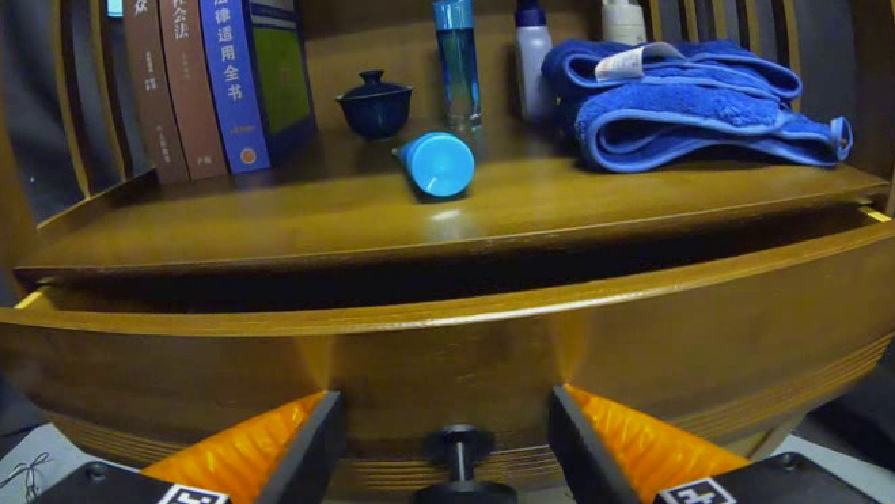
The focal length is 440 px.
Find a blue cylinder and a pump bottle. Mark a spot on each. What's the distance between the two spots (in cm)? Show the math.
Blue cylinder: pixel (435, 162), depth ~ 20.7 cm
Pump bottle: pixel (618, 2), depth ~ 37.5 cm
Offset in the image plane ~ 28.7 cm
Depth offset = 37.5 - 20.7 = 16.8 cm
Straight-line distance = sqrt(offset in the image plane**2 + depth offset**2) = sqrt(28.7**2 + 16.8**2) = 33.3 cm
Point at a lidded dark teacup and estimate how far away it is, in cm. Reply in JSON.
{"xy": [374, 105], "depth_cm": 37.6}
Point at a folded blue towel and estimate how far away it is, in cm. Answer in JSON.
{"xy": [691, 105], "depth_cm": 20.4}
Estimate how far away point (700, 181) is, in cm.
20.4
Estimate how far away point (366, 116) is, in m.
0.38
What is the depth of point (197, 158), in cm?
34.3
